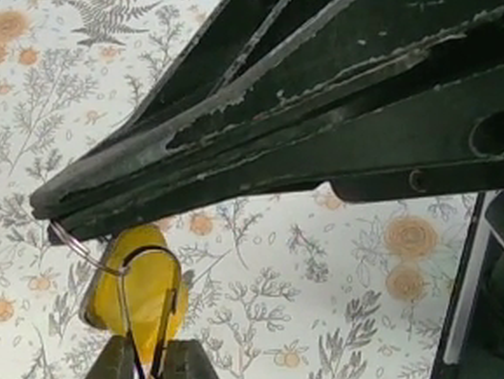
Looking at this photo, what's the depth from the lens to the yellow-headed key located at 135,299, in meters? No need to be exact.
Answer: 0.14 meters
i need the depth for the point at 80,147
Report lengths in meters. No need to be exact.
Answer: 0.60 meters
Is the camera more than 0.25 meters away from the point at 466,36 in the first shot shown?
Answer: No
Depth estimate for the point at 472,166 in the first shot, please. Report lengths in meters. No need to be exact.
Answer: 0.15 meters
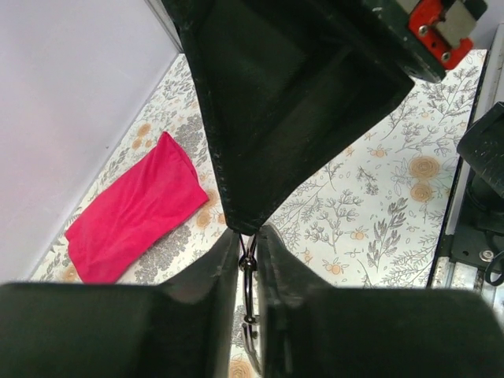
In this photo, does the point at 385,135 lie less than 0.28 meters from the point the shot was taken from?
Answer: No
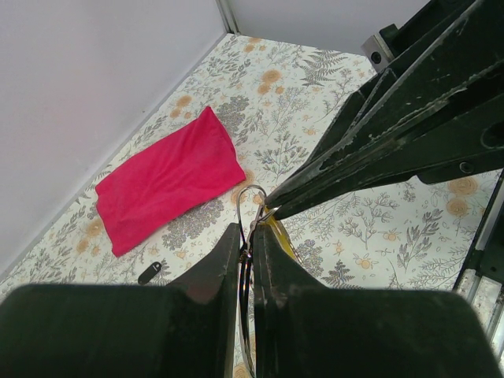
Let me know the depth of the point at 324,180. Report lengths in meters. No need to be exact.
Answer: 0.12 meters
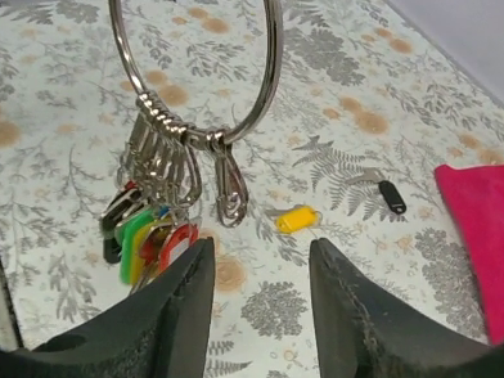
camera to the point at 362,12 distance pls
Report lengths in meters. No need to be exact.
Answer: 0.86 meters
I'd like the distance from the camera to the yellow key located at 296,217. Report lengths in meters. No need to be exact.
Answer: 0.54 meters
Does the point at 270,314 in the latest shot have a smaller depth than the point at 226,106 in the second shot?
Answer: No
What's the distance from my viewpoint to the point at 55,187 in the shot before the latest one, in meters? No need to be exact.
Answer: 0.67 meters
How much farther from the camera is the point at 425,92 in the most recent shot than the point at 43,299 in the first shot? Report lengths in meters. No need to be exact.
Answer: 0.23 meters
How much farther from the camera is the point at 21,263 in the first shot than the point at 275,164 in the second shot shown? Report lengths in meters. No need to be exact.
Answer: 0.42 meters
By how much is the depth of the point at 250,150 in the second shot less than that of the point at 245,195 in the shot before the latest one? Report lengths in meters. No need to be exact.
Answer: 0.46 meters
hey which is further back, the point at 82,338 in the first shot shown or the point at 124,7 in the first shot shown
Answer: The point at 124,7 in the first shot shown
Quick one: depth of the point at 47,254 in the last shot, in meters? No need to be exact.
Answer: 0.47 meters
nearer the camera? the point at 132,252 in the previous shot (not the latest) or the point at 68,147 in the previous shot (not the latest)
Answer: The point at 132,252 in the previous shot (not the latest)
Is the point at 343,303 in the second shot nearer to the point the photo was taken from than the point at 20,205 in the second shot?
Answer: Yes
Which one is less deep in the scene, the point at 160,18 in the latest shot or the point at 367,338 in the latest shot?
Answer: The point at 367,338 in the latest shot
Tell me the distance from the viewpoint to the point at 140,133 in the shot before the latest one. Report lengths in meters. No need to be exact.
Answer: 0.74 meters
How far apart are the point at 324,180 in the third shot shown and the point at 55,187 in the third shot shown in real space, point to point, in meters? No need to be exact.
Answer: 0.72 meters
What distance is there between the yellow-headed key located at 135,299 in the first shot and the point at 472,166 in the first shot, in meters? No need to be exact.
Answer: 0.08 meters
